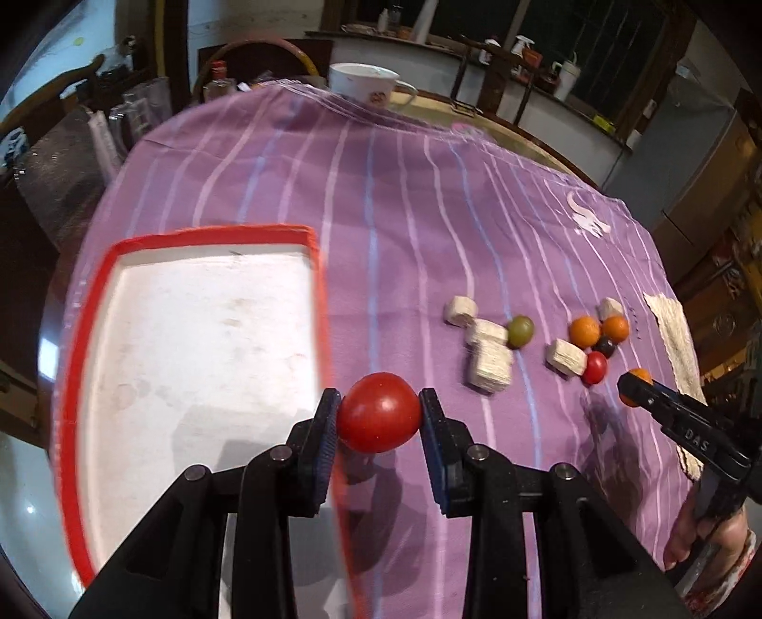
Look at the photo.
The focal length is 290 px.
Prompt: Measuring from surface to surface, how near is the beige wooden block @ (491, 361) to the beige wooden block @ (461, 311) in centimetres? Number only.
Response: 3

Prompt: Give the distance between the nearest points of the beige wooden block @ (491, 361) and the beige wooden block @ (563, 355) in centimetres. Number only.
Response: 6

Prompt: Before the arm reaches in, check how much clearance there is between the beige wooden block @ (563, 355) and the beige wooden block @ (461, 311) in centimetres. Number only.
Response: 8

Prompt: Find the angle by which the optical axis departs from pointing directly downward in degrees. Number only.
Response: 33

